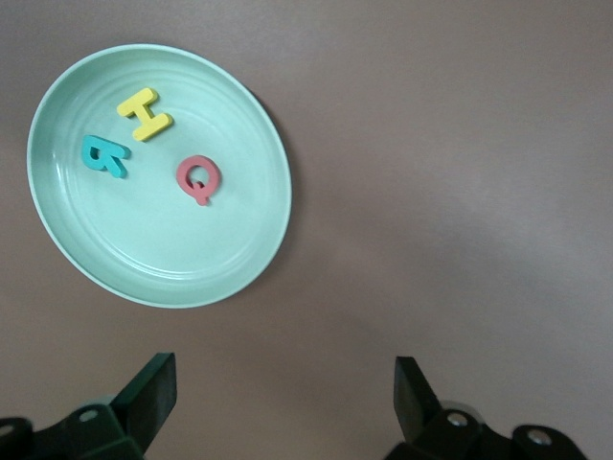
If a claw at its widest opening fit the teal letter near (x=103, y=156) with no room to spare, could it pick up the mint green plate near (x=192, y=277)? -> no
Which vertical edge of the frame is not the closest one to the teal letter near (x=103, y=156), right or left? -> right
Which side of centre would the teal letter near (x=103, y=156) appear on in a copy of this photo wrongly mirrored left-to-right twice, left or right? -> left
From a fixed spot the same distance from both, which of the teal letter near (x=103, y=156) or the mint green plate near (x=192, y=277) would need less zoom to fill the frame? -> the mint green plate
